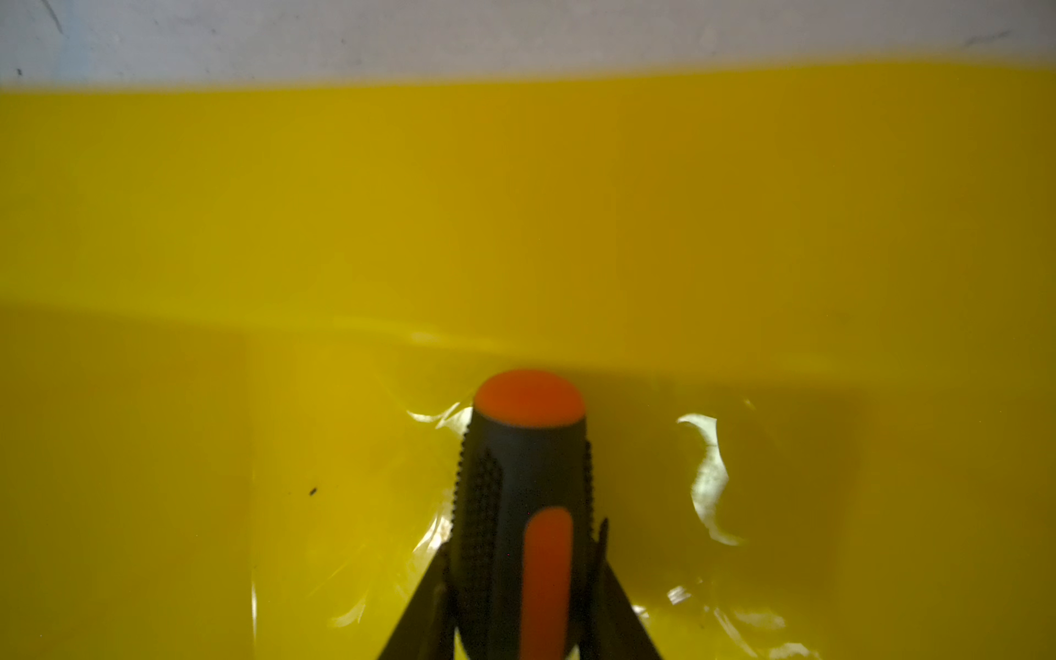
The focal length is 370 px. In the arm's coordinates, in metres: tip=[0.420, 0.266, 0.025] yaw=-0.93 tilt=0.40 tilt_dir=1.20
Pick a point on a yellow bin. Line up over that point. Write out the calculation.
Yellow bin: at (280, 413)
Going straight down, the gripper lands at: (514, 556)
Error right in the picture ≈ -0.067 m
Error up in the picture ≈ 0.032 m
Picture right, in the arm's axes = (cos(yaw), sin(yaw)) = (cos(-0.93), sin(-0.93)) = (0.598, -0.802)
Picture up, in the arm's axes = (-sin(yaw), cos(yaw)) = (0.802, 0.598)
Move = error right × picture right + error up × picture up = -0.067 × (0.598, -0.802) + 0.032 × (0.802, 0.598) = (-0.014, 0.073) m
New position = tip + move = (0.420, 0.266) + (-0.014, 0.073) = (0.406, 0.339) m
Length of the move = √((-0.014)² + 0.073²) = 0.074 m
Lined up before the move (within 0.02 m)? 0.074 ≥ 0.02, so no
